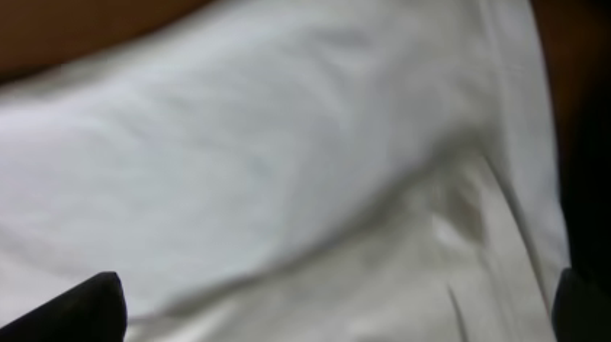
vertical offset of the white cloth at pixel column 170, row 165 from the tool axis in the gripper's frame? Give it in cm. Down: 5.1 centimetres
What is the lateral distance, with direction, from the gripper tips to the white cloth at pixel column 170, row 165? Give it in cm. Left: 9.2 centimetres
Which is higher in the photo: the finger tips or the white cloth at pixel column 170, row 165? The white cloth at pixel column 170, row 165
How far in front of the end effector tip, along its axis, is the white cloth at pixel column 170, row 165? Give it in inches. ~6.2 inches
